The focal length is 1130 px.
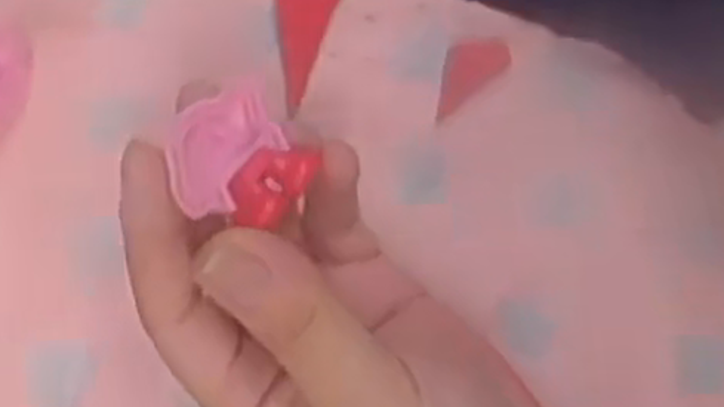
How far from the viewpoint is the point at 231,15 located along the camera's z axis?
349 mm

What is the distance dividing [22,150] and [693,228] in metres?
0.205

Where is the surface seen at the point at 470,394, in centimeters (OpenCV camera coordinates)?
(2.4, 4.4, 27.2)

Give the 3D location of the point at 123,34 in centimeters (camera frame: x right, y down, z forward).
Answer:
(-7.4, -5.2, 34.5)

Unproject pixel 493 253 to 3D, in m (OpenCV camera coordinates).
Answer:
(0.040, 0.015, 0.357)

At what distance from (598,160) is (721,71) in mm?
45

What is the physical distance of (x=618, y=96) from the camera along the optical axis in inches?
14.10

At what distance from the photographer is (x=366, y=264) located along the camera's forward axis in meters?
0.308

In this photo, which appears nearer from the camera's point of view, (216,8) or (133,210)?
(133,210)

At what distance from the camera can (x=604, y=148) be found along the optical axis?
1.179ft

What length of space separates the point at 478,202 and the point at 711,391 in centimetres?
8.7

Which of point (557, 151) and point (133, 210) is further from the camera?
point (557, 151)

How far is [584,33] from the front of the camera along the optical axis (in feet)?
1.168

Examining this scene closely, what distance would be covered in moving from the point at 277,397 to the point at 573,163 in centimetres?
13.4

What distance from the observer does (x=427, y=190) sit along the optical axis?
0.355 meters

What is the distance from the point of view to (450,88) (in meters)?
0.354

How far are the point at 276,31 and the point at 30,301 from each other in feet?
0.367

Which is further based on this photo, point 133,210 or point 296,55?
point 296,55

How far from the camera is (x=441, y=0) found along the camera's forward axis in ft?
1.163

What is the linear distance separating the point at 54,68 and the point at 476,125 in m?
0.131

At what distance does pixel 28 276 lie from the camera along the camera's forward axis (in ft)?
1.112
